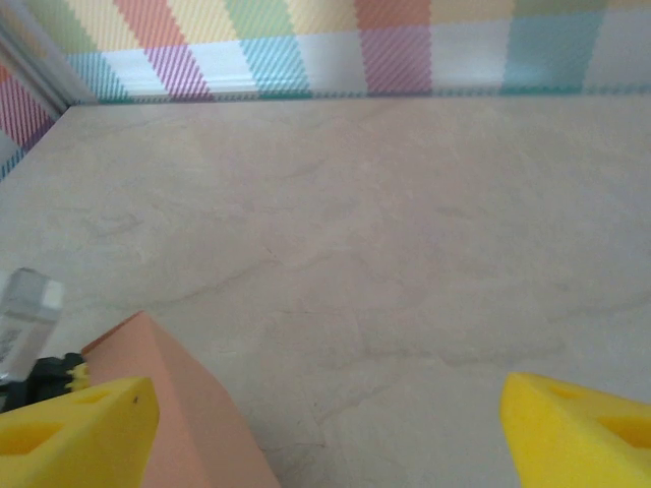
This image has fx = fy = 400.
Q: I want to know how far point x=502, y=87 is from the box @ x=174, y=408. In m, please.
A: 0.508m
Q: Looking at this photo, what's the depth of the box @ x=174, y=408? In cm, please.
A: 18.8cm
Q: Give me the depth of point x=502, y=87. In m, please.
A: 0.496m
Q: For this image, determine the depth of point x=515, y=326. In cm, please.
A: 32.4cm
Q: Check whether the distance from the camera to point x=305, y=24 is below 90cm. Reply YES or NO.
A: YES
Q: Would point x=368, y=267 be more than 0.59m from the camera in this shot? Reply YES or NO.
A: NO
